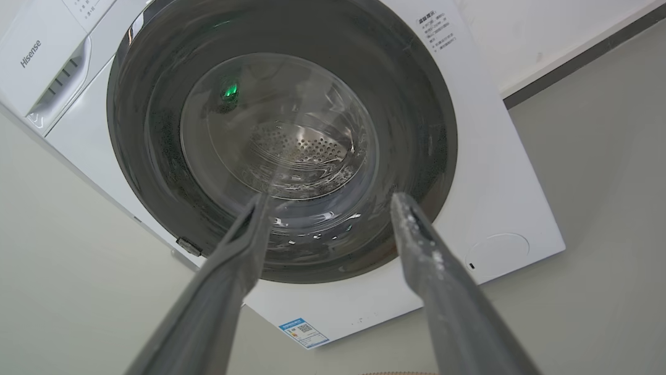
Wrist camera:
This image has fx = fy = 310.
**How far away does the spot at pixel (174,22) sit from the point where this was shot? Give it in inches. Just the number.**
13.9

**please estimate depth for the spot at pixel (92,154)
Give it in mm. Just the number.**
479

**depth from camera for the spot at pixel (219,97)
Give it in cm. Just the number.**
44.2

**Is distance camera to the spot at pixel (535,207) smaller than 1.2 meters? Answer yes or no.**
Yes.

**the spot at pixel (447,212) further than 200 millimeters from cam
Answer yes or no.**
Yes.

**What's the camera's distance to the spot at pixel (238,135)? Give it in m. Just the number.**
0.491

